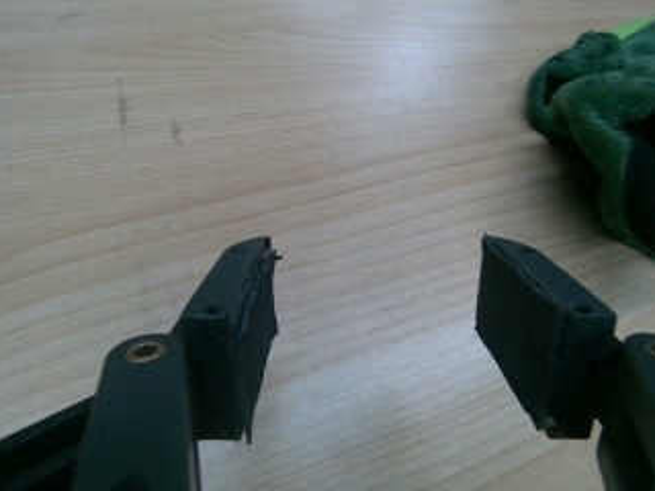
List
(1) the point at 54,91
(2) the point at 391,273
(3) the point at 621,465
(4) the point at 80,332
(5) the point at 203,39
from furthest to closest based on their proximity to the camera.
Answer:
1. (5) the point at 203,39
2. (1) the point at 54,91
3. (2) the point at 391,273
4. (4) the point at 80,332
5. (3) the point at 621,465

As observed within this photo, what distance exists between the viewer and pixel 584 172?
20.5 centimetres

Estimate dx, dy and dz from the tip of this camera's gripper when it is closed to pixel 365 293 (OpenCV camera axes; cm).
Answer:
(0.3, 1.0, 4.6)

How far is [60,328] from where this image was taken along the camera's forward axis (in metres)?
0.143

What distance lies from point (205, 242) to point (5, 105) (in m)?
0.113

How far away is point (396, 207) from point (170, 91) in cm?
11.7

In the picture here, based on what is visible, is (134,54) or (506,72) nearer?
(134,54)

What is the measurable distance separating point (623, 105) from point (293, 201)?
0.441 feet

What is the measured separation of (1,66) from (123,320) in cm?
14.5

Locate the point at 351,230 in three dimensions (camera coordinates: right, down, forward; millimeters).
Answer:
(9, -6, 174)

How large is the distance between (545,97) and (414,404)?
167 mm

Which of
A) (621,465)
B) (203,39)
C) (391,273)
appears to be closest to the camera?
(621,465)

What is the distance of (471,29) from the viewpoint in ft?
0.848

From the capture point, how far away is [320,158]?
19.3cm

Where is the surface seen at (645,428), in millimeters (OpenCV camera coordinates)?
(43, 25, 59)

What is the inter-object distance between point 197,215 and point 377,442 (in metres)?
0.103

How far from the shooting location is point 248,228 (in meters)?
0.170

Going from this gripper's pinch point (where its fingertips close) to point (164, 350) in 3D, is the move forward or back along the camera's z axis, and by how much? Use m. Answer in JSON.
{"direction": "back", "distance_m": 0.048}

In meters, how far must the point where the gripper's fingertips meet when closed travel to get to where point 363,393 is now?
0.048

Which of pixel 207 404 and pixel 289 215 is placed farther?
pixel 289 215

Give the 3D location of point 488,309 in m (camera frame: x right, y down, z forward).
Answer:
(0.037, 0.015, 0.101)

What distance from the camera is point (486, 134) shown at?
0.212m

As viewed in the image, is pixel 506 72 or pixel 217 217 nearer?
pixel 217 217

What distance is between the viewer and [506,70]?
9.49 inches

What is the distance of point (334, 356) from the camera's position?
0.146 m

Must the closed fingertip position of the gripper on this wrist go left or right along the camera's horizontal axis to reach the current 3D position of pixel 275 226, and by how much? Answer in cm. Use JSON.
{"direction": "left", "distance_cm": 3.1}

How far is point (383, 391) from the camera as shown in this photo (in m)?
0.142
